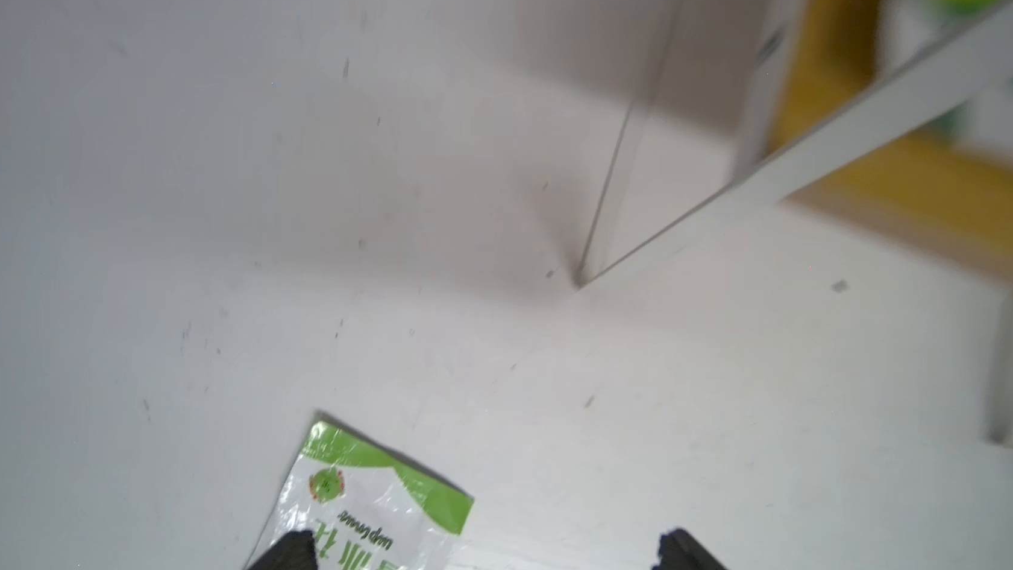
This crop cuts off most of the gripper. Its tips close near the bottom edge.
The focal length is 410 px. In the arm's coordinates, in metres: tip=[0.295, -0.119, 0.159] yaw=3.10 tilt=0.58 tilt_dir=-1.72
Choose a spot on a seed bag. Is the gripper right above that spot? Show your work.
Seed bag: at (374, 518)
Going straight down, the gripper lands at: (467, 434)
Error right in the picture: about -0.054 m
Error up in the picture: about -0.043 m
Picture right, in the arm's axes = (cos(yaw), sin(yaw)) = (cos(3.10), sin(3.10)) = (-0.999, 0.042)
Picture up, in the arm's axes = (-sin(yaw), cos(yaw)) = (-0.042, -0.999)
Move = error right * picture right + error up * picture up = -0.054 * (-0.999, 0.042) + (-0.043) * (-0.042, -0.999) = (0.056, 0.041) m
Goal = tip + move = (0.295, -0.119) + (0.056, 0.041) = (0.351, -0.078) m
Length of the move = sqrt(0.056^2 + 0.041^2) = 0.069 m
Lined up (within 0.02 m)? 0.069 >= 0.02, so no
